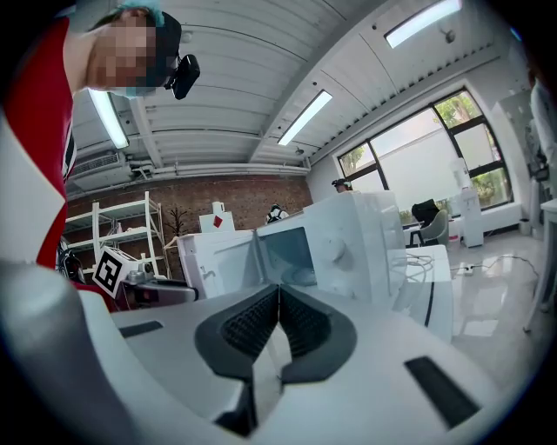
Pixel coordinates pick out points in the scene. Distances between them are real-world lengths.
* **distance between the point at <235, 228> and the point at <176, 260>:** 1.29 m
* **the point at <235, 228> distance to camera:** 2.64 m
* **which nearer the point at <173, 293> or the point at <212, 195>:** the point at <173, 293>
